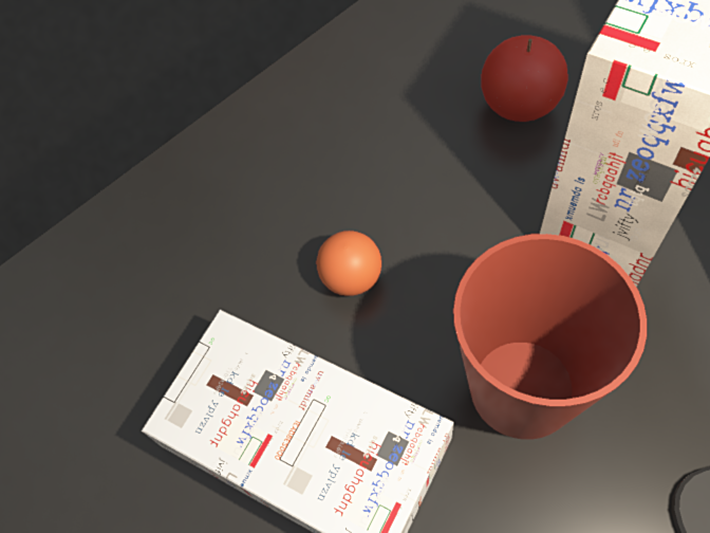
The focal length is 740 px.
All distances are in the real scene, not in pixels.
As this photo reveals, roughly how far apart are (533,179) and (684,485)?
8.85 inches

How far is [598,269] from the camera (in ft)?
1.264

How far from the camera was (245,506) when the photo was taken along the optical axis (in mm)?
445

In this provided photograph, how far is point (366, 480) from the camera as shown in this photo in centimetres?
40.9

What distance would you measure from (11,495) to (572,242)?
0.369m

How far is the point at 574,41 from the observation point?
23.26 inches

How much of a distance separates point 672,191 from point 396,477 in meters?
0.211

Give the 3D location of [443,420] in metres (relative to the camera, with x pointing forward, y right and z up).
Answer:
(0.421, 0.050, -0.087)

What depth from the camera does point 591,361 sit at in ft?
1.397

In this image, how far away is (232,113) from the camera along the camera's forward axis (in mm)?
587

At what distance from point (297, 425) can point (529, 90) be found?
0.277 meters

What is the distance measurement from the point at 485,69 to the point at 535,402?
278 mm

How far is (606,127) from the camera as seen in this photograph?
378 millimetres

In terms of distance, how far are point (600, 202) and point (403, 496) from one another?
20.0cm

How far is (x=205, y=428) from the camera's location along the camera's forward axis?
16.94 inches

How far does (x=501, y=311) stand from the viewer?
43.8cm

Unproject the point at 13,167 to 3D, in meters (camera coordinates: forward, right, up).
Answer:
(1.505, -0.699, 0.202)

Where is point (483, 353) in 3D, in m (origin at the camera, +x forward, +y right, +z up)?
(0.464, 0.080, -0.054)
